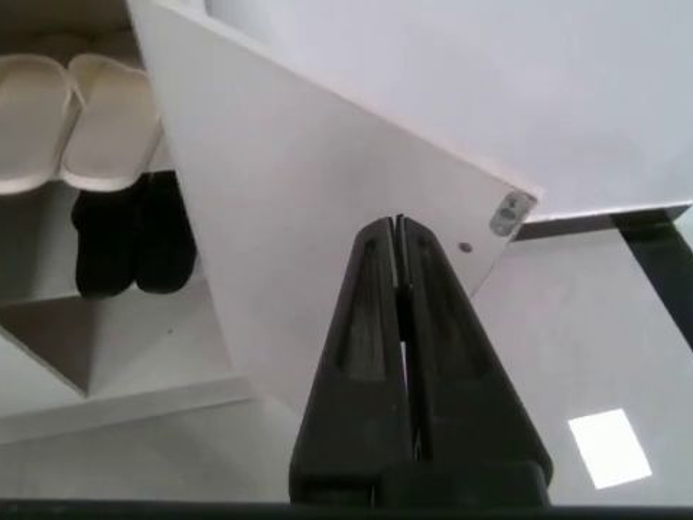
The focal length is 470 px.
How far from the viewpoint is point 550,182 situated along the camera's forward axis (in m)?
1.010

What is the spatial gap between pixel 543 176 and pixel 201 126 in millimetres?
831

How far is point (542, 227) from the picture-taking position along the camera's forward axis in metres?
1.161

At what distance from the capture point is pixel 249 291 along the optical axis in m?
0.539

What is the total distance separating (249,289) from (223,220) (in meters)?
0.117

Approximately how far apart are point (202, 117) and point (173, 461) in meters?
0.735

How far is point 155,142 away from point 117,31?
0.705ft

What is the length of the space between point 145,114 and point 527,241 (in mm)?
945

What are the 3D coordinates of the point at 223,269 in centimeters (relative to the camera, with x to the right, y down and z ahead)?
(-13.5, 1.0, 52.2)

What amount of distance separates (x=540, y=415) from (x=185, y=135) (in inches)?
35.79

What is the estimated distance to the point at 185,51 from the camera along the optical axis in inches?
11.78

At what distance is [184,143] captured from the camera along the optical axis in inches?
14.99

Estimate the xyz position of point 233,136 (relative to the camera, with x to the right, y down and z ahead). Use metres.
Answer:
(-0.080, -0.088, 0.337)

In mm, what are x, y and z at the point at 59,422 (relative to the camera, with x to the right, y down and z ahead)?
(-534, 304, 889)

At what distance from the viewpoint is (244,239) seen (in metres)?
0.443

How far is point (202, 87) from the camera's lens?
316 mm

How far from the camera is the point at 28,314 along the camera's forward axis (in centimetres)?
86.1

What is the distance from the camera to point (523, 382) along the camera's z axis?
1.003 m
